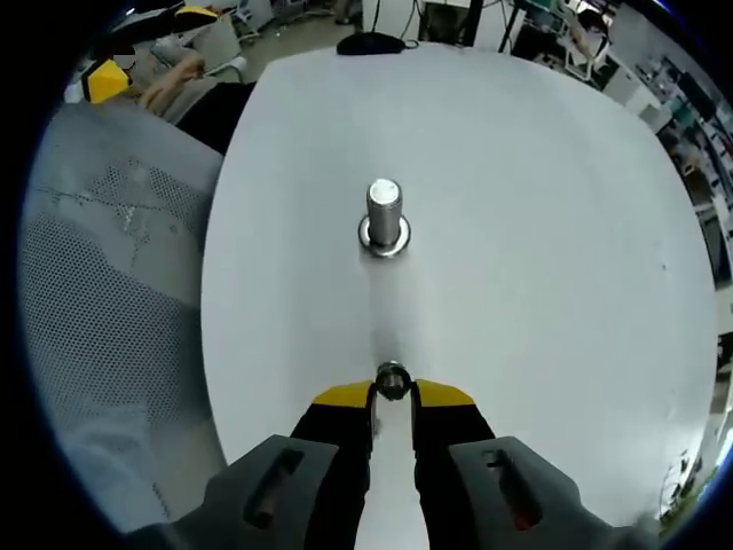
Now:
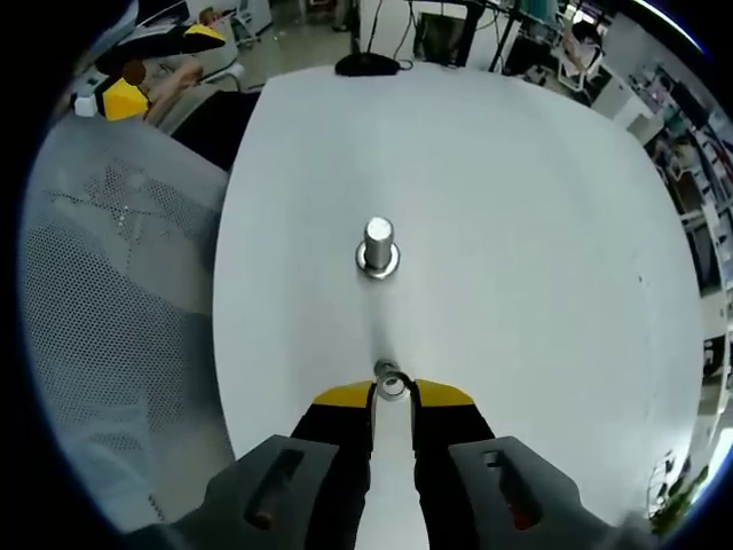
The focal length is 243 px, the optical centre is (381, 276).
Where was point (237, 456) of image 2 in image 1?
[229, 459]
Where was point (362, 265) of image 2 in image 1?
[366, 242]
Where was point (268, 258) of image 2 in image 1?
[261, 240]
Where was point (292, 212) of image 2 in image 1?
[288, 190]
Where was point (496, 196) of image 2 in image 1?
[513, 173]
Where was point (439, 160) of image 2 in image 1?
[450, 135]
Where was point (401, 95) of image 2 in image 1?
[406, 73]
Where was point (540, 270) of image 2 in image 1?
[563, 254]
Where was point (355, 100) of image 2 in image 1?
[358, 78]
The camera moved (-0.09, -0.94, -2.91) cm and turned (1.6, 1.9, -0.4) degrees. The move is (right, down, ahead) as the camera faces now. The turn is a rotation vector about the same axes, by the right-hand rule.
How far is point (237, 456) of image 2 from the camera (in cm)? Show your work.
Match in image 1: (229, 459)
Lens distortion: too large to triangulate
Estimated depth ~ 15.8 cm
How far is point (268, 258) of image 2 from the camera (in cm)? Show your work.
Match in image 1: (261, 240)
Lens distortion: too large to triangulate
Estimated depth ~ 21.8 cm
